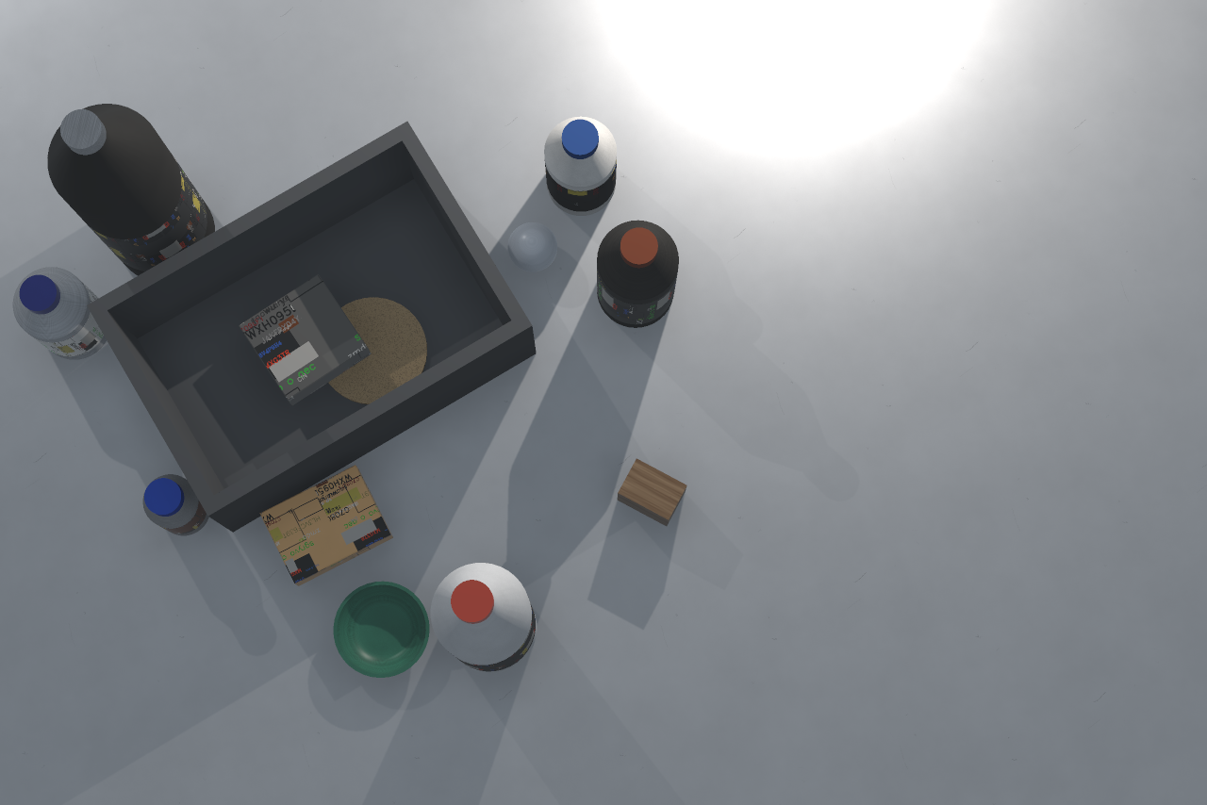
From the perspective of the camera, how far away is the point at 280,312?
1833mm

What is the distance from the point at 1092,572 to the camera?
1835 millimetres

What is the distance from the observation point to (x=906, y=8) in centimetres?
191.8

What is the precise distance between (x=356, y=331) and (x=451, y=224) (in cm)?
14.5

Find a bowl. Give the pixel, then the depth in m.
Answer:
[381, 629], 1.821 m

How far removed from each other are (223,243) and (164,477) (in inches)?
7.79

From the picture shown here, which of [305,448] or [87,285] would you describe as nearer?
[305,448]

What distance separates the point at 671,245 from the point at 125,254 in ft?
1.470

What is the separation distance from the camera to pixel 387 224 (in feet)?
6.170

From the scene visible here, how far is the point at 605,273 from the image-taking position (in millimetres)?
1756

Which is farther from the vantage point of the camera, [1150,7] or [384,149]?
[1150,7]

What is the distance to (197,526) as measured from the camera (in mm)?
1820

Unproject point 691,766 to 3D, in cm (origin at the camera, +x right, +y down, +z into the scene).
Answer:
(7.4, 30.4, 180.7)

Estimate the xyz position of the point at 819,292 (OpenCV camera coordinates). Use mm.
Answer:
(188, -95, 1875)

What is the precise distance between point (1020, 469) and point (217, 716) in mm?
712

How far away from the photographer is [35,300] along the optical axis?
68.53 inches

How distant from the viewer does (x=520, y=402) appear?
185.8 centimetres
